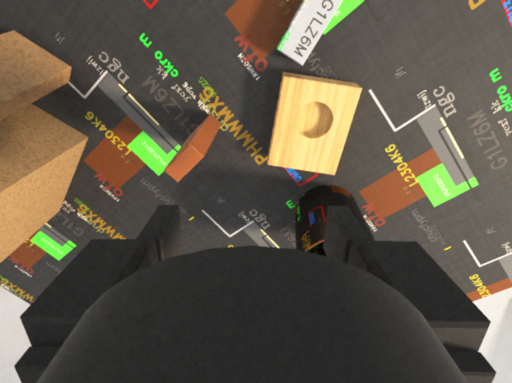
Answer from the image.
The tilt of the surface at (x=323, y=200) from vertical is 2 deg.
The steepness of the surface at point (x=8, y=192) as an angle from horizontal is 90 deg.
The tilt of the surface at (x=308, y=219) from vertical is 2 deg.
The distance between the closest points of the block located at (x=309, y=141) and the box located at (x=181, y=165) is 0.043m.
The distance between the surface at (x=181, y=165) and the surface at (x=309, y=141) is 0.100m.
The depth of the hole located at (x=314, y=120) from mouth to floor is 0.008m.
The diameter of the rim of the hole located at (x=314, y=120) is 0.028m.
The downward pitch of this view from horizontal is 60 deg.
